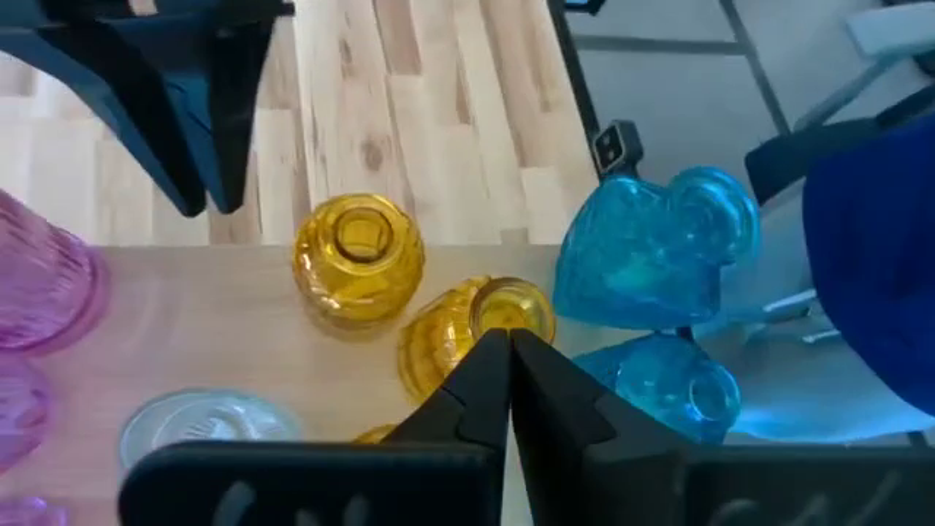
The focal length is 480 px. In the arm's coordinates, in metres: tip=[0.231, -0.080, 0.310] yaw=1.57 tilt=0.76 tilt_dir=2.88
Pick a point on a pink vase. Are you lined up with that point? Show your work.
Pink vase: at (53, 271)
Spot straight below the gripper: (396, 426)
Offset right in the image ≈ -0.168 m
Offset up in the image ≈ 0.051 m
Image right, in the arm's axes = (cos(yaw), sin(yaw)) = (cos(1.57), sin(1.57)) = (0.001, 1.000)
Image up, in the arm's axes = (-sin(yaw), cos(yaw)) = (-1.000, 0.001)
Move = offset right · image right + offset up · image up = -0.168 · (0.001, 1.000) + 0.051 · (-1.000, 0.001) = (-0.051, -0.168) m
Target = tip + move = (0.231, -0.080) + (-0.051, -0.168) = (0.180, -0.248) m
Length of the move = √((-0.051)² + (-0.168)²) = 0.176 m
Lined up (within 0.02 m)? 0.176 ≥ 0.02, so no
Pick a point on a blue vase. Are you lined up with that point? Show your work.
Blue vase: at (653, 238)
Spot straight below the gripper: (396, 426)
Offset right in the image ≈ 0.097 m
Offset up in the image ≈ 0.072 m
Image right, in the arm's axes = (cos(yaw), sin(yaw)) = (cos(1.57), sin(1.57)) = (0.001, 1.000)
Image up, in the arm's axes = (-sin(yaw), cos(yaw)) = (-1.000, 0.001)
Move = offset right · image right + offset up · image up = 0.097 · (0.001, 1.000) + 0.072 · (-1.000, 0.001) = (-0.072, 0.097) m
Target = tip + move = (0.231, -0.080) + (-0.072, 0.097) = (0.159, 0.017) m
Length of the move = √((-0.072)² + 0.097²) = 0.121 m
Lined up (within 0.02 m)? 0.121 ≥ 0.02, so no
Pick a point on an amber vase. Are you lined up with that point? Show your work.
Amber vase: at (358, 254)
Spot straight below the gripper: (396, 426)
Offset right in the image ≈ -0.039 m
Offset up in the image ≈ 0.054 m
Image right, in the arm's axes = (cos(yaw), sin(yaw)) = (cos(1.57), sin(1.57)) = (0.001, 1.000)
Image up, in the arm's axes = (-sin(yaw), cos(yaw)) = (-1.000, 0.001)
Move = offset right · image right + offset up · image up = -0.039 · (0.001, 1.000) + 0.054 · (-1.000, 0.001) = (-0.054, -0.039) m
Target = tip + move = (0.231, -0.080) + (-0.054, -0.039) = (0.177, -0.119) m
Length of the move = √((-0.054)² + (-0.039)²) = 0.067 m
Lined up (within 0.02 m)? 0.067 ≥ 0.02, so no
